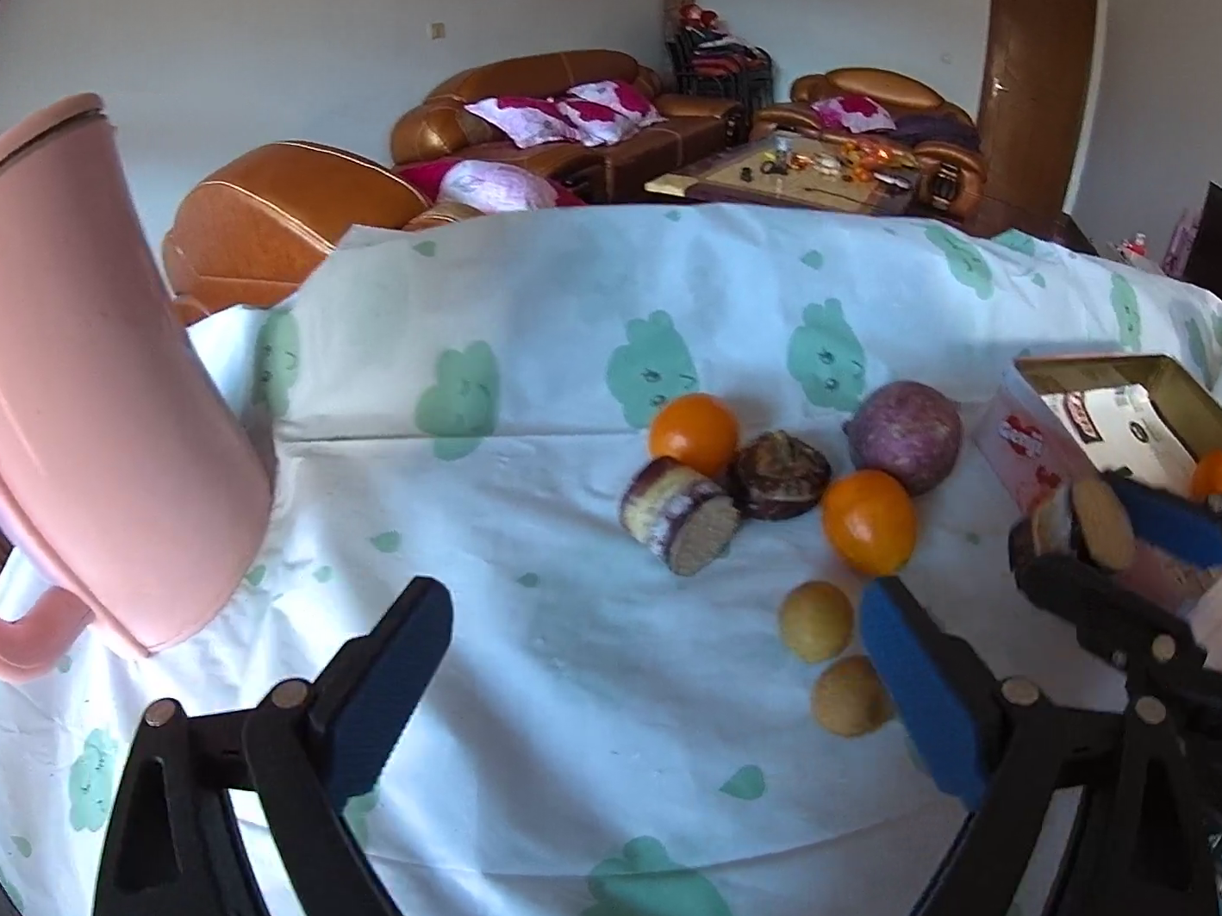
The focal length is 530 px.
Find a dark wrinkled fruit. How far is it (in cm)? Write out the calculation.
Pixel: (777, 478)
Opposite edges: (754, 518), (800, 440)
Size in the image = √((800 - 754)² + (518 - 440)²) = 91 px
Actual size ≈ 3.5 cm
Distance from the camera = focal length · actual size / size in the image = 530 · 3.5 / 91 = 20.4 cm
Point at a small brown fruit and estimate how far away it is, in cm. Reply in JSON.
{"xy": [815, 614], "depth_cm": 15.4}
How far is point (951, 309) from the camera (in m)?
0.272
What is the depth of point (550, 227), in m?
0.271
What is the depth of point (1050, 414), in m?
0.182
